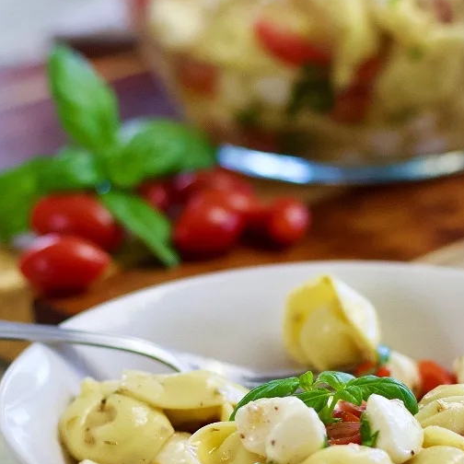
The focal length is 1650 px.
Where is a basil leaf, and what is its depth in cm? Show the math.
Pixel: (156, 151)
Edges: (105, 160), (209, 143)
Size in the image = √((209 − 105)² + (160 − 143)²) = 105 px
Actual size ≈ 4.1 cm
Distance from the camera = focal length × actual size ÷ size in the image = 1650 × 4.1 ÷ 105 = 64.4 cm
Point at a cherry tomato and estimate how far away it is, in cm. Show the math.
Pixel: (63, 263)
Edges: (19, 265), (110, 261)
Size in the image = √((110 − 19)² + (265 − 261)²) = 91 px
Actual size ≈ 3.1 cm
Distance from the camera = focal length × actual size ÷ size in the image = 1650 × 3.1 ÷ 91 = 56.2 cm
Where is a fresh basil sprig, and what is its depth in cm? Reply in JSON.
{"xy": [95, 160], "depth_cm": 62.8}
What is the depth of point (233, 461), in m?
0.414
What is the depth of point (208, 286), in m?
0.499
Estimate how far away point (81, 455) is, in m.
0.434
